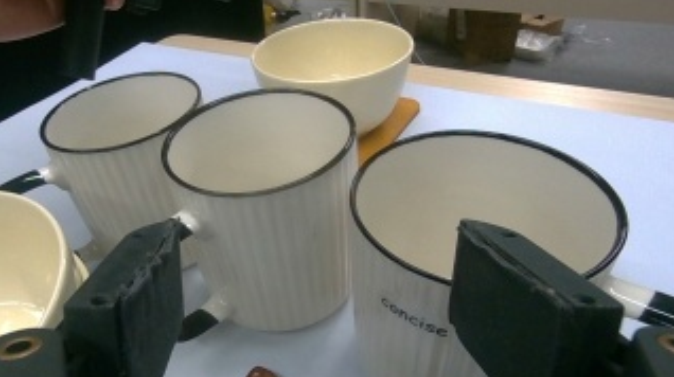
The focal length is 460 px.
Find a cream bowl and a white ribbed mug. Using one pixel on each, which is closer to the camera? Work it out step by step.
Cream bowl: pixel (340, 58), depth ≈ 39.5 cm
White ribbed mug: pixel (261, 149), depth ≈ 25.1 cm
Compare the depths: 25.1 < 39.5
Answer: white ribbed mug
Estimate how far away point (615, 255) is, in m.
0.13
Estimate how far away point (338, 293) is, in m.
0.23
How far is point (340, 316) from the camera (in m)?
0.24
